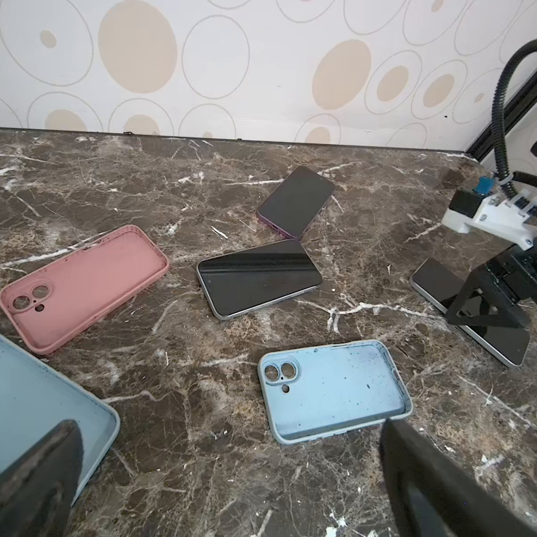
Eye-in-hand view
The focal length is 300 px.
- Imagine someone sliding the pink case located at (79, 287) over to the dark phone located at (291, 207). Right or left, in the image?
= right
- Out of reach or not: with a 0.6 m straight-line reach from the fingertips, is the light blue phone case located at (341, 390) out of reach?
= no
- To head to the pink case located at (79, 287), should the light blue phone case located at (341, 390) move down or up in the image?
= up
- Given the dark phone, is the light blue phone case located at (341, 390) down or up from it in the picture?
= down
